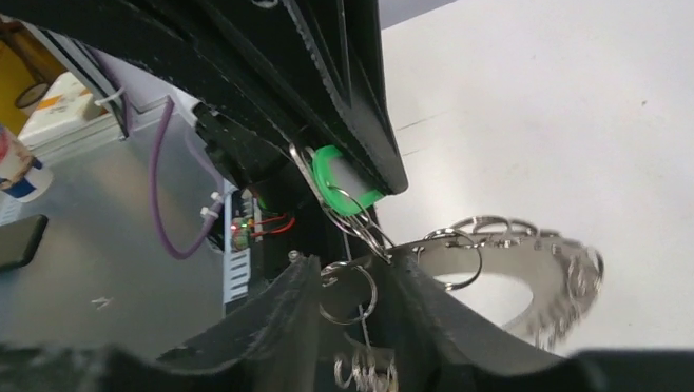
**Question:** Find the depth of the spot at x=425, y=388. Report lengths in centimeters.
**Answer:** 7.3

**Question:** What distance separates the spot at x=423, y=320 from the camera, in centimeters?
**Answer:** 8.9

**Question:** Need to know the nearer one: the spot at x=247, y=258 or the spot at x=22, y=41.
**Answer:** spot at x=247, y=258

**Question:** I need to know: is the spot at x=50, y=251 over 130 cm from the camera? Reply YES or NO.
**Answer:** NO

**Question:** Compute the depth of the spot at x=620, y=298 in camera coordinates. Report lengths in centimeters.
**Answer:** 32.0

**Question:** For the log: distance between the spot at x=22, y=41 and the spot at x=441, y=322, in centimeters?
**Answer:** 323.9

